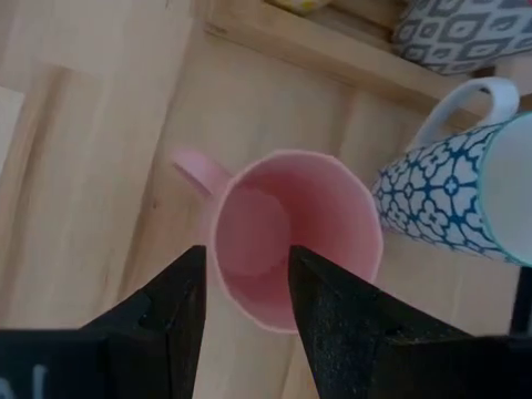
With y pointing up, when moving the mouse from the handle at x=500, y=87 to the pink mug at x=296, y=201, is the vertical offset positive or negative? negative
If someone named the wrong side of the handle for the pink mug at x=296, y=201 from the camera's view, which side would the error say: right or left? right
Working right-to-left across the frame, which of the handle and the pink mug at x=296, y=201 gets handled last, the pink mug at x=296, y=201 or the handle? the pink mug
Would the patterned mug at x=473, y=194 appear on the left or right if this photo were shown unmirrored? right
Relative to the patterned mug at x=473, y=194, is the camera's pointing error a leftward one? yes
